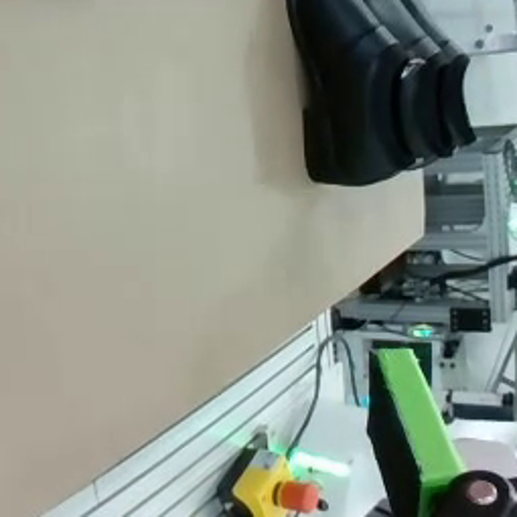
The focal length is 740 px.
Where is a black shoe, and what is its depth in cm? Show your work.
Pixel: (351, 57)
Endpoints: (298, 49), (393, 38)
Span in the image = √((393 - 298)² + (49 - 38)²) = 96 px
Real span ≈ 9.0 cm
Depth = focal length × real span / span in the image = 740 × 9.0 / 96 = 69.4 cm
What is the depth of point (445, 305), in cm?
274.2
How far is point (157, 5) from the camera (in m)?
0.50
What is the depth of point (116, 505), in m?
0.67
